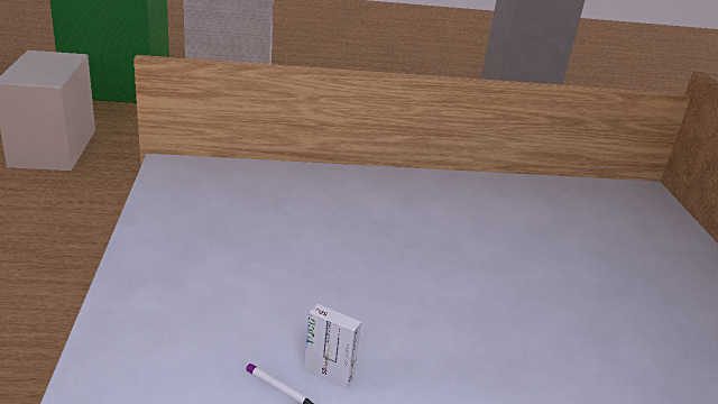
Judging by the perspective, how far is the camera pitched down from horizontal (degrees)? 30
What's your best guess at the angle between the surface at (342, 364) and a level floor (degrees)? 90
